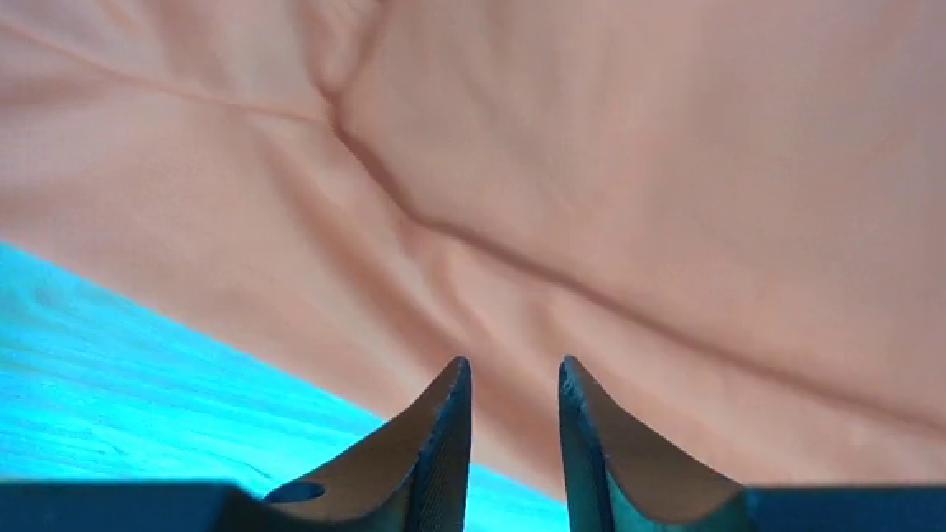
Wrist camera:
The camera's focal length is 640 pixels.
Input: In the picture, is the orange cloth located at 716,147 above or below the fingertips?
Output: above
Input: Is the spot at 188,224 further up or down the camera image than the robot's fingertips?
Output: up
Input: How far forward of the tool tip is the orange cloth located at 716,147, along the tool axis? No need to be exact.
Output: about 12 cm
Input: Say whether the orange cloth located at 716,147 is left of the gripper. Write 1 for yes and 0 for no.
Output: 0
